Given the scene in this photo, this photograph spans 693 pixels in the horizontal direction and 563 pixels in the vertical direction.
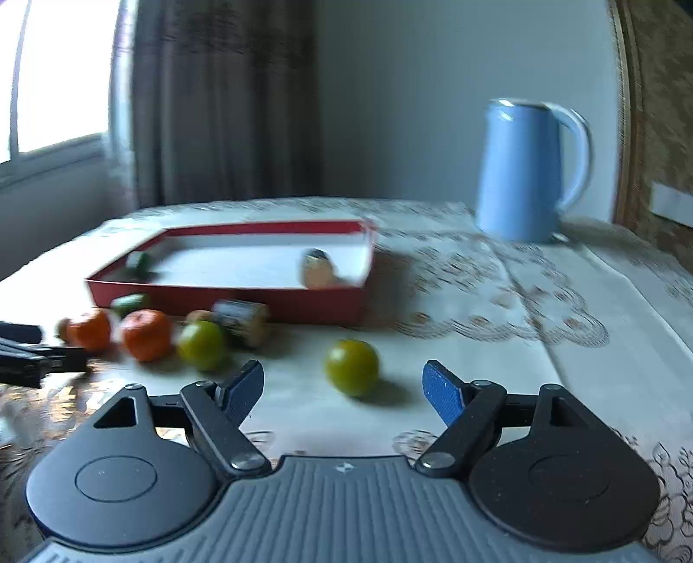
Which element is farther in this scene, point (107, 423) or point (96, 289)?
point (96, 289)

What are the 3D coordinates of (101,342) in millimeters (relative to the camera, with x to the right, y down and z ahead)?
(-202, 45, 211)

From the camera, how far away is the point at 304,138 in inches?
52.63

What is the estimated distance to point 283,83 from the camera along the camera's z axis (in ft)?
3.757

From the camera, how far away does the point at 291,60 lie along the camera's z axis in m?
1.144

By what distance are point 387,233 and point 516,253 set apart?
0.644 feet

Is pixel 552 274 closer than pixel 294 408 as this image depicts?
No

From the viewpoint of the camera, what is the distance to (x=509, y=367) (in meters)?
0.203

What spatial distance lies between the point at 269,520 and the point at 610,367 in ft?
0.877

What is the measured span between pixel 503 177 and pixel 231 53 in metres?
1.013

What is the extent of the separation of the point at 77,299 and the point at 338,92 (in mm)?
1284

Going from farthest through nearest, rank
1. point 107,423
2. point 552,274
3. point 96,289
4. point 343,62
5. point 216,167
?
point 343,62, point 216,167, point 552,274, point 96,289, point 107,423

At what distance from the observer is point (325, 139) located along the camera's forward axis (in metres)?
1.334

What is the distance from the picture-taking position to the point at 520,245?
43.6cm

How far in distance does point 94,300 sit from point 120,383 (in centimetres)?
16.6

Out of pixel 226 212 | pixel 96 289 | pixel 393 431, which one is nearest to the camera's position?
pixel 393 431

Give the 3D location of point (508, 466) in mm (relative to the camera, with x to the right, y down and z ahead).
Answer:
(32, 35, 50)

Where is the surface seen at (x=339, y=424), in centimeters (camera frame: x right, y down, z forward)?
(-0.2, 7.5, 16.8)

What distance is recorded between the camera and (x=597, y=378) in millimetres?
178

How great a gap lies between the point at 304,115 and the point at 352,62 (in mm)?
323

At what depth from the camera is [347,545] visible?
0.037 m

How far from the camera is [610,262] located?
37.7 centimetres

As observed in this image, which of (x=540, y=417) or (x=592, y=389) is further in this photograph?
(x=592, y=389)
